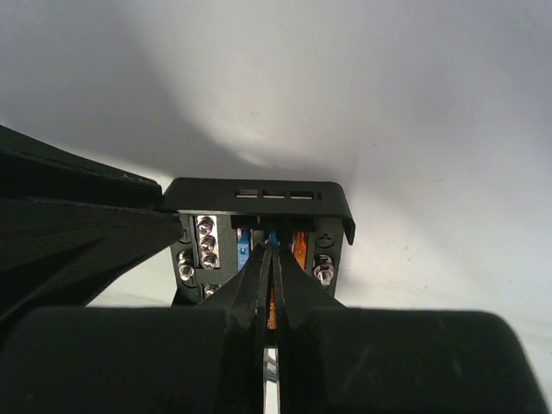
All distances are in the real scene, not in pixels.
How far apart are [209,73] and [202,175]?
0.05 metres

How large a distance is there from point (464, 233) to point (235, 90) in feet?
0.45

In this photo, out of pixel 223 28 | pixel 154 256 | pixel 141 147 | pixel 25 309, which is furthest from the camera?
pixel 154 256

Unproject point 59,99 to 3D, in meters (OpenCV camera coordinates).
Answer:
(-0.098, -0.049, 0.150)

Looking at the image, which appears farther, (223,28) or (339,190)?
(339,190)

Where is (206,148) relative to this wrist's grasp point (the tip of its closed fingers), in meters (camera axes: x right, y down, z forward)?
(-0.028, -0.046, 0.011)

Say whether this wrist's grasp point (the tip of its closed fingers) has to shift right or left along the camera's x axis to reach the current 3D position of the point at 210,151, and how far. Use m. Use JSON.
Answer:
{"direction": "left", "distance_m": 0.026}

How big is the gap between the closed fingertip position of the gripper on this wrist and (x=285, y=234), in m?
0.01

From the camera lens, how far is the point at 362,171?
0.535 ft

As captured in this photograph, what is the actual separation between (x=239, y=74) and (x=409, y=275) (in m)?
0.14

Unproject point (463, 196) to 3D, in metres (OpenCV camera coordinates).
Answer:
(0.092, -0.007, 0.168)

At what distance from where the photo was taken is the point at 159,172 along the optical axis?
0.17 m

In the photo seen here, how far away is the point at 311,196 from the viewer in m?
0.16

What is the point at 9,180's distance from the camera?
111 millimetres

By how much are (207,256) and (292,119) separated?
75mm

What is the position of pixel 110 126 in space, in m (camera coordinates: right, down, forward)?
(-0.077, -0.038, 0.155)

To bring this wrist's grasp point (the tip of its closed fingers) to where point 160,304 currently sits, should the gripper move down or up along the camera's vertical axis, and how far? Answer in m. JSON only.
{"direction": "down", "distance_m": 0.042}

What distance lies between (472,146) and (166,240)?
0.14 m

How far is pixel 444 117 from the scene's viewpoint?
14.9cm

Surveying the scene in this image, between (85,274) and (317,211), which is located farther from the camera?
(317,211)

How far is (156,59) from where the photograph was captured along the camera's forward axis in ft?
0.46

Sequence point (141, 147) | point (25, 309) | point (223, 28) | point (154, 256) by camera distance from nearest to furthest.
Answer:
1. point (25, 309)
2. point (223, 28)
3. point (141, 147)
4. point (154, 256)

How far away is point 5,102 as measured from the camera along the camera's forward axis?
151 mm

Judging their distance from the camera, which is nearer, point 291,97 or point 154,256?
point 291,97

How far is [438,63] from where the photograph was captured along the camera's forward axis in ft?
0.45

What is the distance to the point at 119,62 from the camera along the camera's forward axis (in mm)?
141

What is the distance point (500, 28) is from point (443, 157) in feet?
0.18
